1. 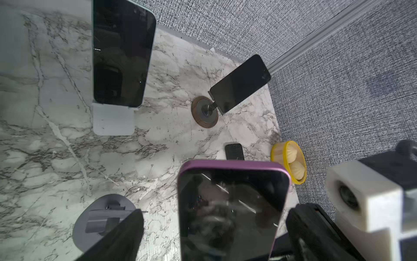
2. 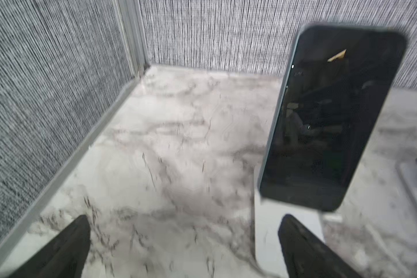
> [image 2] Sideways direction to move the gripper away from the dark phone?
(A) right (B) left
(B)
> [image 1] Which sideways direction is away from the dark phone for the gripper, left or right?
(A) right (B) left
(A)
